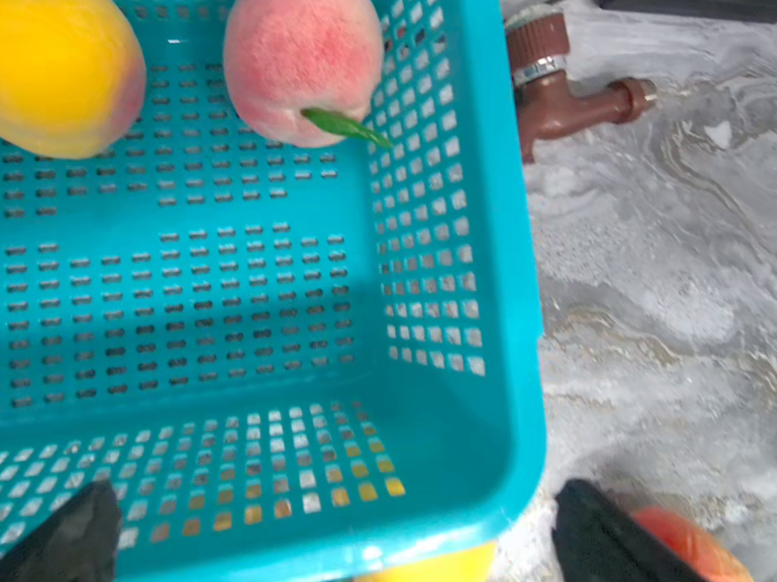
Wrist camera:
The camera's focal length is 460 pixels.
* **pre-approach TCP alignment for the peaches located at x=36, y=54 (inches):** left 4.5, up 2.8
* **tool tip to the teal basket located at x=427, y=258 along axis (inches):** 5.0
* **the teal basket located at x=427, y=258 lateral offset from jaws (inches):** right 1.6
* **approach-axis distance from fingertips to the peaches located at x=36, y=54 (inches):** 4.9
